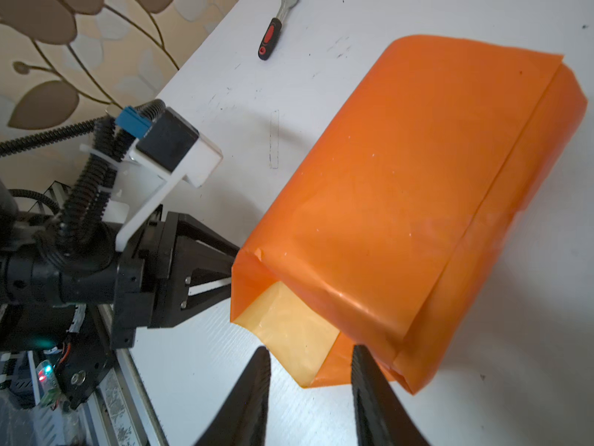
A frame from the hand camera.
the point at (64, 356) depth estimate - 304 millimetres
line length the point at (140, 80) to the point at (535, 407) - 704 millimetres
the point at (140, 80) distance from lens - 518 millimetres
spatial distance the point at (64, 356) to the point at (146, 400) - 124 millimetres
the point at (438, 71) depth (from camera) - 158 millimetres
